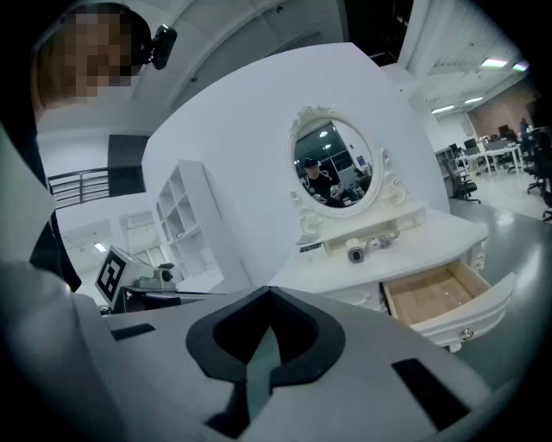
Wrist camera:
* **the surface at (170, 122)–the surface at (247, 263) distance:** 2374 millimeters.
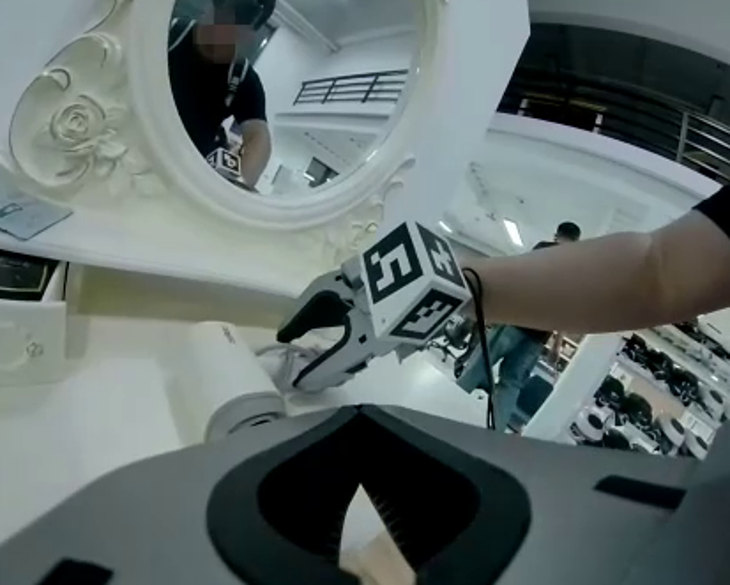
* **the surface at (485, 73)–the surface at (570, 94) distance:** 3033 millimeters.
